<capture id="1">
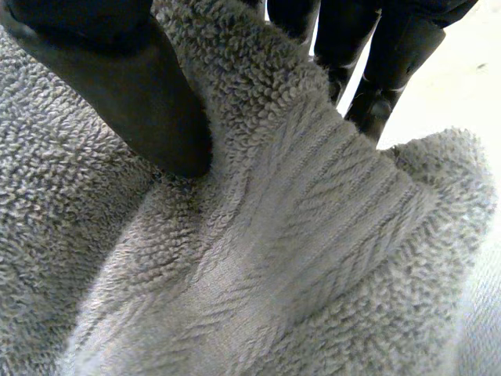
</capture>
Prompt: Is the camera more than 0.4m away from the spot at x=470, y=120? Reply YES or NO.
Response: YES

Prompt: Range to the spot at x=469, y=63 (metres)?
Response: roughly 0.547m

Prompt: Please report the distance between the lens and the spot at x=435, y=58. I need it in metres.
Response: roughly 0.600m

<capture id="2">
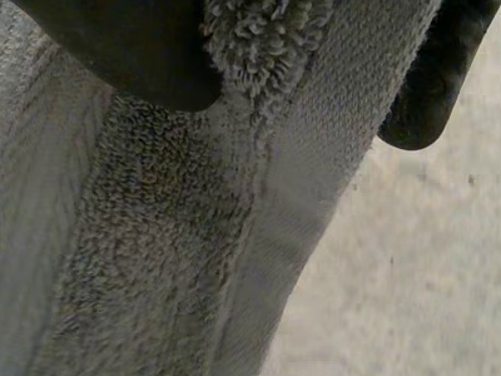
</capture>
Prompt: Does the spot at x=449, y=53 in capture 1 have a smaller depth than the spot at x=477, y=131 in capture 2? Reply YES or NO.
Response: YES

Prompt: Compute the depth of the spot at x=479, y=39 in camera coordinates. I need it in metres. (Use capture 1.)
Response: roughly 0.529m

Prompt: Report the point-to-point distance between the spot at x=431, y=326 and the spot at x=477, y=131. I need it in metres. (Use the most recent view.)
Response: roughly 0.267m

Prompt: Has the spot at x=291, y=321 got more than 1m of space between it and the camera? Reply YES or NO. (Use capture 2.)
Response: NO

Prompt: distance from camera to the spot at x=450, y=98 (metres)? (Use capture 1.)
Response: roughly 0.581m

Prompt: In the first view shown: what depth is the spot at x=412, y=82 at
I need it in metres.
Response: roughly 0.647m

